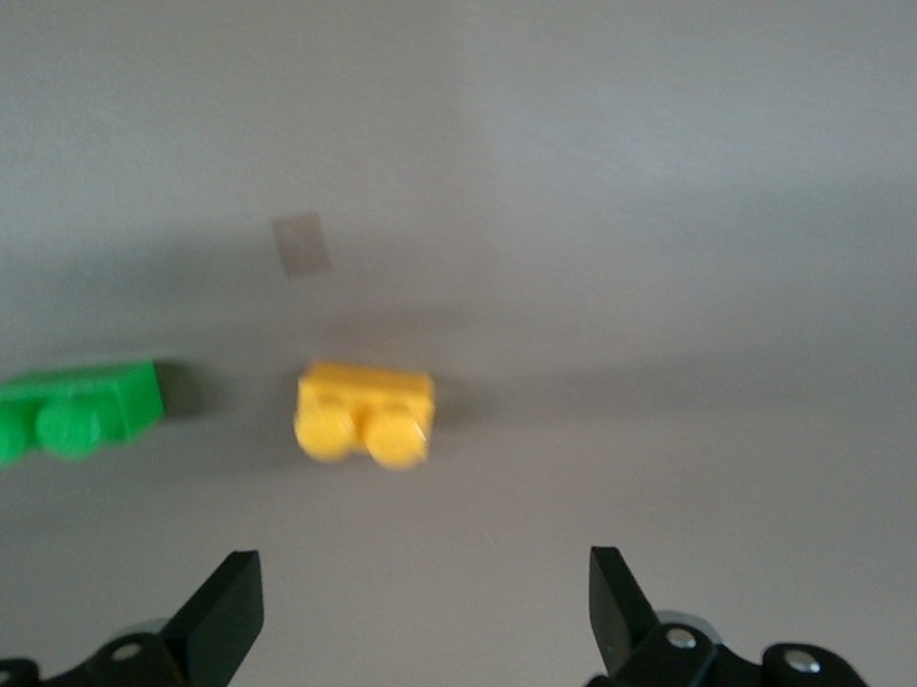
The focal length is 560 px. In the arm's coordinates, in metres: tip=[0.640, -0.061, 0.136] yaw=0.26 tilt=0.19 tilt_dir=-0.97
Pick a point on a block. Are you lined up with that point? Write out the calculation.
Block: pixel (374, 411)
Spot straight below the gripper: (426, 419)
Offset right in the image ≈ -0.025 m
Offset up in the image ≈ 0.004 m
Image right, in the arm's axes = (cos(yaw), sin(yaw)) = (cos(0.26), sin(0.26)) = (0.966, 0.257)
Image up, in the arm's axes = (-sin(yaw), cos(yaw)) = (-0.257, 0.966)
Move = offset right × image right + offset up × image up = -0.025 × (0.966, 0.257) + 0.004 × (-0.257, 0.966) = (-0.025, -0.003) m
Target = tip + move = (0.640, -0.061) + (-0.025, -0.003) = (0.615, -0.064) m
Length of the move = √((-0.025)² + (-0.003)²) = 0.025 m
Lined up (within 0.02 m)? 0.025 ≥ 0.02, so no
